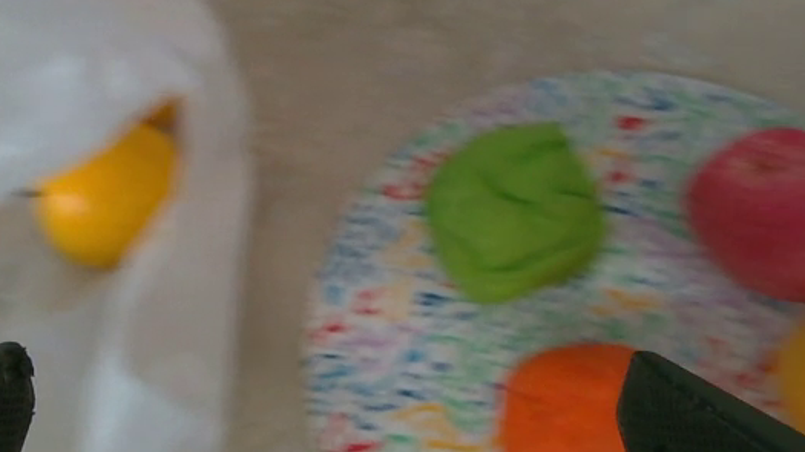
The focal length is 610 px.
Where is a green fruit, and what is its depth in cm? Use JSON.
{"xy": [511, 210], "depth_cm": 21.4}
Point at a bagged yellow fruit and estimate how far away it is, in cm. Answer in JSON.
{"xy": [106, 196], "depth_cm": 29.1}
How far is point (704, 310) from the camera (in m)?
0.24
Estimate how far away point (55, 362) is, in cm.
33.2
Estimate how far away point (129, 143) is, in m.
0.29
